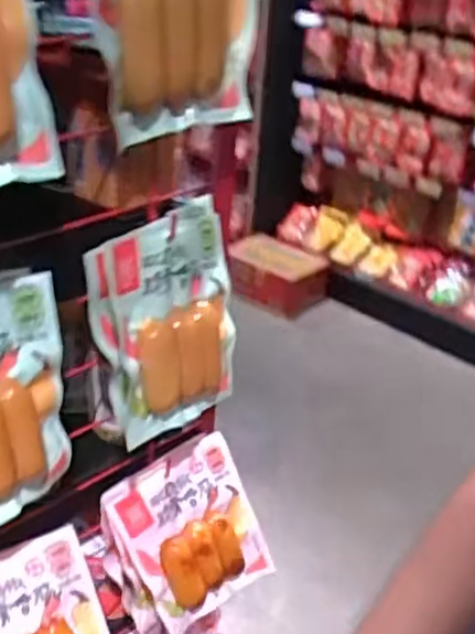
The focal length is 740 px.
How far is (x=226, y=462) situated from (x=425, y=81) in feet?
7.123

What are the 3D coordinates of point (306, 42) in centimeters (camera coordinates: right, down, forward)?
(23.1, -92.6, 279.5)

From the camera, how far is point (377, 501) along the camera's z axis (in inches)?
80.68

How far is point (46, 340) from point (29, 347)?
13mm

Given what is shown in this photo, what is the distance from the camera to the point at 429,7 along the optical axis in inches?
101.62

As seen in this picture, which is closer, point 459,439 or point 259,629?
point 259,629

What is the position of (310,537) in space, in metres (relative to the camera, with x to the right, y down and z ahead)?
(0.190, 0.574, 1.882)

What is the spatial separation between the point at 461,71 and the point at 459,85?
61 millimetres

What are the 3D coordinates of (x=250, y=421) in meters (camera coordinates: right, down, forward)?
(0.040, 0.326, 2.274)

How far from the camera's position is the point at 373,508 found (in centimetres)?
201.8

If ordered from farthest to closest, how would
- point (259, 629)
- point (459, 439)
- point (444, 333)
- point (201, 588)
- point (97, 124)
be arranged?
point (444, 333), point (459, 439), point (259, 629), point (201, 588), point (97, 124)

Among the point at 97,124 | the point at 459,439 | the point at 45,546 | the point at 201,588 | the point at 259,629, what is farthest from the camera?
the point at 459,439

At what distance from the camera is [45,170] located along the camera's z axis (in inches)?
15.19

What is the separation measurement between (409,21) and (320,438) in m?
1.382

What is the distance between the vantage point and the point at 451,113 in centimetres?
263.8

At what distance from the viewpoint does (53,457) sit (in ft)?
1.581

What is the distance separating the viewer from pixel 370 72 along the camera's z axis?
9.189 ft

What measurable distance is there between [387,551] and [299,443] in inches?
17.56

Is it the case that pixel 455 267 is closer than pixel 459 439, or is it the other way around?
pixel 459 439

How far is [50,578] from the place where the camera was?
52.2cm

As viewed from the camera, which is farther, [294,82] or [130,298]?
[294,82]

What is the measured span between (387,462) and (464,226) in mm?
966

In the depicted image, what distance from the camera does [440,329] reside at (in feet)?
9.185
